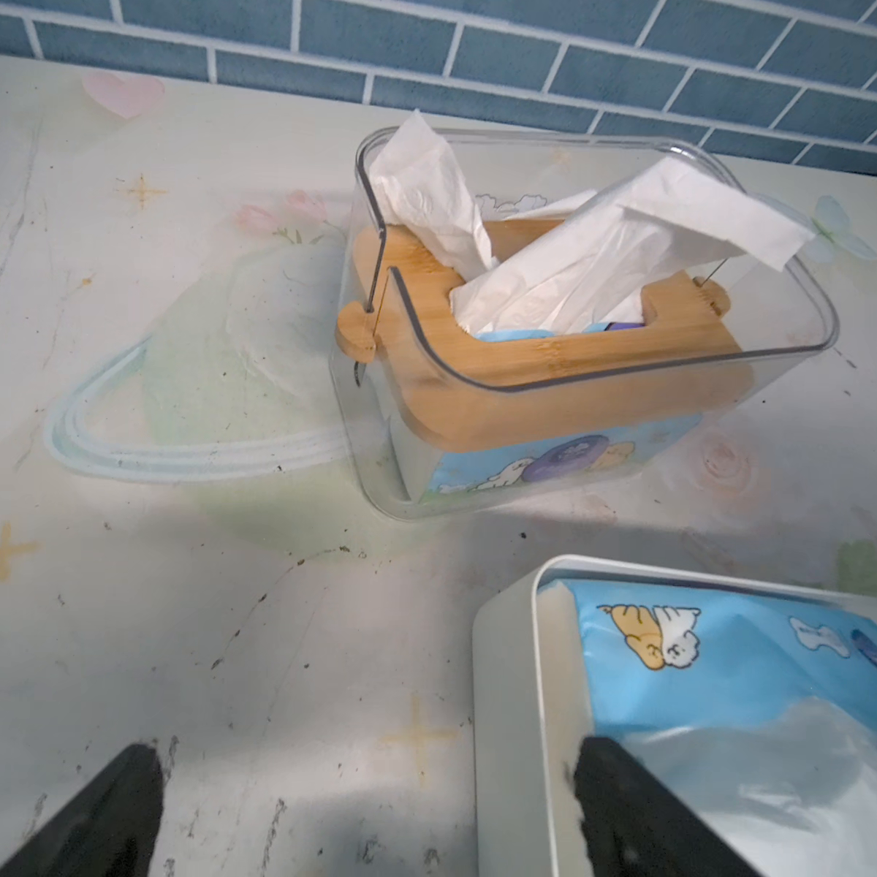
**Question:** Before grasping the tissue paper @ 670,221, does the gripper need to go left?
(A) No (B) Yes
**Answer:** A

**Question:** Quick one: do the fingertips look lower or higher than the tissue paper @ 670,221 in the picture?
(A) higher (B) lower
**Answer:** B

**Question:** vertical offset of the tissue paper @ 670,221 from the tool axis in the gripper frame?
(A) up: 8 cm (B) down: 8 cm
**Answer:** A

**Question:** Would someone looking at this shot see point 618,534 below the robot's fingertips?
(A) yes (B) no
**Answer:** B

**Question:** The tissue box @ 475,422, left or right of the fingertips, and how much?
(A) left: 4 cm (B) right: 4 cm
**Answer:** B

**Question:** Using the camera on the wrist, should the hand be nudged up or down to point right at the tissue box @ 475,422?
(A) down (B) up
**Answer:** B

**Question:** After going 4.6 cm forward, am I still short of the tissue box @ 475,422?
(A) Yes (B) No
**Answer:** A

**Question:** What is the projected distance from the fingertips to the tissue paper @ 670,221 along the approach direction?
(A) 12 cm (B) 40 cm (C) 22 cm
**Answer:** A

